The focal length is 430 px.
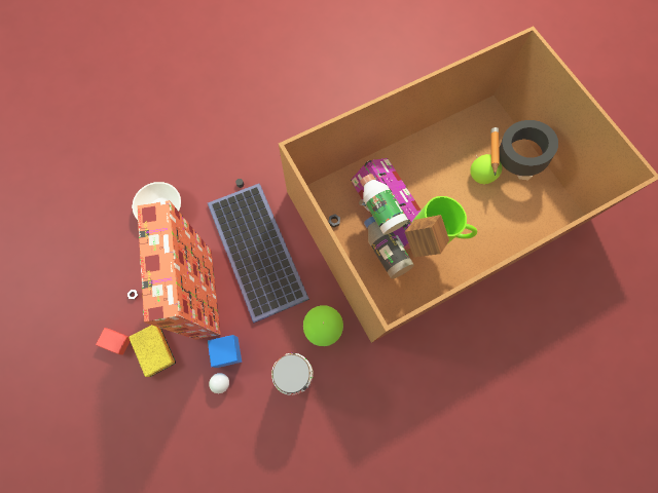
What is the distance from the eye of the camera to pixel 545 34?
1184 mm

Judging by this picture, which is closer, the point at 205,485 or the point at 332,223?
the point at 205,485

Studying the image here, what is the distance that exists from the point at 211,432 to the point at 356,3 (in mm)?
1146

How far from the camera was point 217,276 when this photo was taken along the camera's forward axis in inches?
38.04

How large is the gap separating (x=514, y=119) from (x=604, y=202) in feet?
0.97

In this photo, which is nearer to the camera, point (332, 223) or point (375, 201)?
point (375, 201)

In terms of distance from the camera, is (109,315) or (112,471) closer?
(112,471)

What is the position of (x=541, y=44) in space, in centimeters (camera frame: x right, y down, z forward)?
(44.5, -42.4, 90.9)

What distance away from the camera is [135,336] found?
35.39 inches

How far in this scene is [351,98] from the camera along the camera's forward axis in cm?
111.2

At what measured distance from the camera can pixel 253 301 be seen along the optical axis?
0.93 meters

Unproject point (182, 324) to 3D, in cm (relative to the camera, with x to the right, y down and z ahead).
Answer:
(-24.5, 13.0, 72.5)

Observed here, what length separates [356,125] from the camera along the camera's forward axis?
89.6cm

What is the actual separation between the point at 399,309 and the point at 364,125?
1.320ft

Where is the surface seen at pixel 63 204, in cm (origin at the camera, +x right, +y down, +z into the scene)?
(-62.0, -9.7, 101.1)

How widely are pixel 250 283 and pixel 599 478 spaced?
0.81 meters

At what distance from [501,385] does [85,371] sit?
86.7cm

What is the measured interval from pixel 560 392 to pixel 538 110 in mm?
629

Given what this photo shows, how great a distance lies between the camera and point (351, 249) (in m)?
0.99

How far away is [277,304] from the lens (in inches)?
36.72

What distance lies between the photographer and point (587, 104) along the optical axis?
87.4cm
